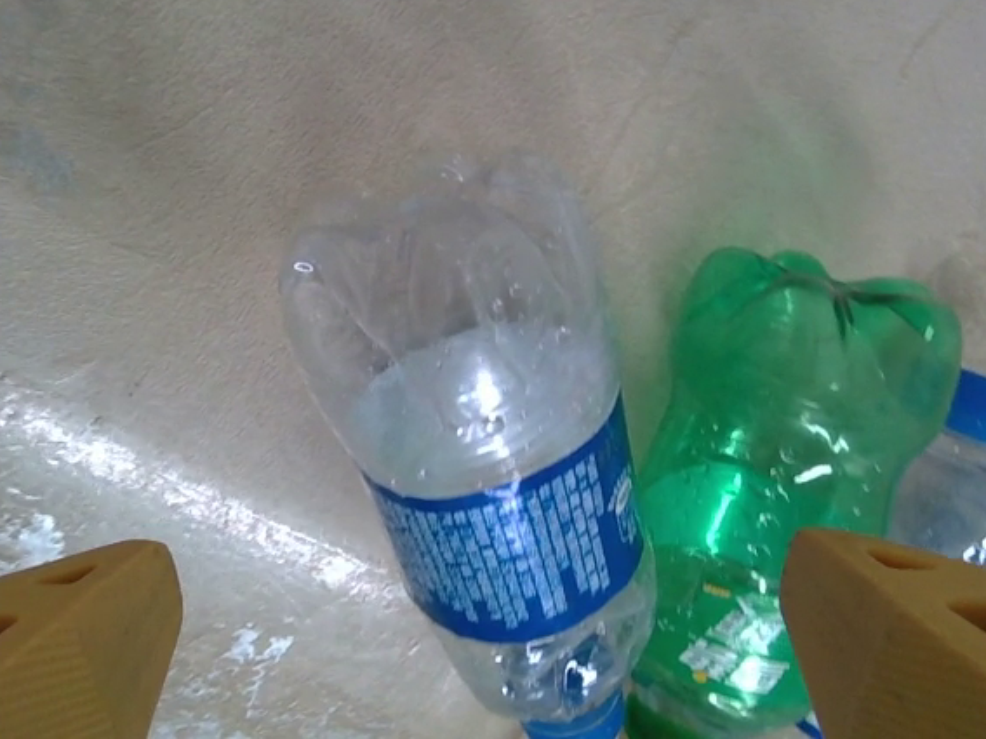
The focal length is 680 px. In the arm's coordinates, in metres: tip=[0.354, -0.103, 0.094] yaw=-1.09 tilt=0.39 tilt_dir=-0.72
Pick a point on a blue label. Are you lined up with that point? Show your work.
Blue label: pixel (506, 564)
Going straight down, the gripper lands at: (425, 480)
Error right in the picture ≈ 0.014 m
Error up in the picture ≈ -0.020 m
Picture right, in the arm's axes = (cos(yaw), sin(yaw)) = (cos(-1.09), sin(-1.09)) = (0.462, -0.887)
Picture up, in the arm's axes = (-sin(yaw), cos(yaw)) = (0.887, 0.462)
Move = error right * picture right + error up * picture up = 0.014 * (0.462, -0.887) + (-0.020) * (0.887, 0.462) = (-0.011, -0.022) m
New position = tip + move = (0.354, -0.103) + (-0.011, -0.022) = (0.343, -0.125) m
Distance to move = sqrt((-0.011)^2 + (-0.022)^2) = 0.025 m
Lined up (within 0.02 m)? 0.025 >= 0.02, so no
